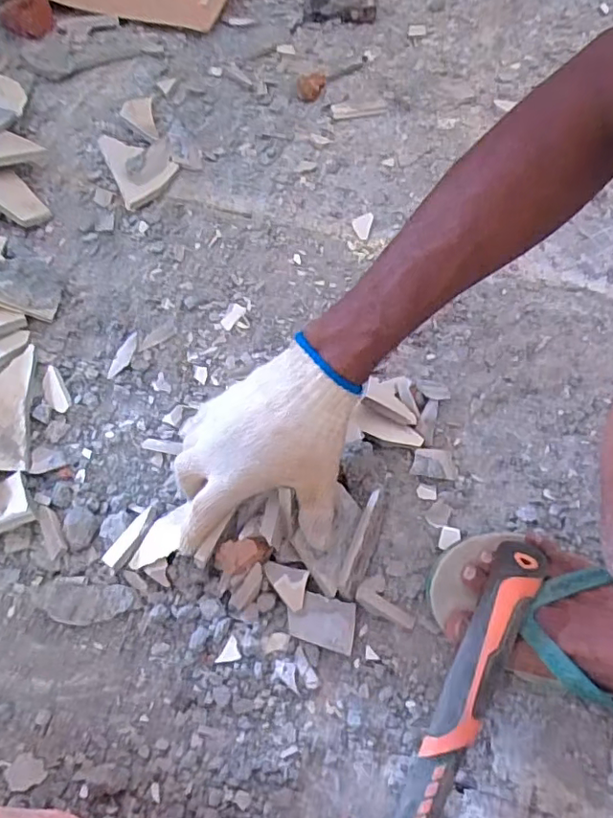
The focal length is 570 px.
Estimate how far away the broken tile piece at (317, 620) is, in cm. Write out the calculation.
Edge pixels: (287, 613), (355, 631)
True span ≈ 5.8 cm
Span in the image = sqrt((355 - 287)^2 + (631 - 613)^2) = 70 px
Distance from the camera = focal length * true span / span in the image = 570 * 5.8 / 70 = 47.2 cm
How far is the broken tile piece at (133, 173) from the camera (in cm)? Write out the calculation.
Edge pixels: (103, 135), (137, 210)
True span ≈ 9.9 cm
Span in the image = sqrt((137 - 103)^2 + (210 - 135)^2) = 82 px
Distance from the camera = focal length * true span / span in the image = 570 * 9.9 / 82 = 68.8 cm
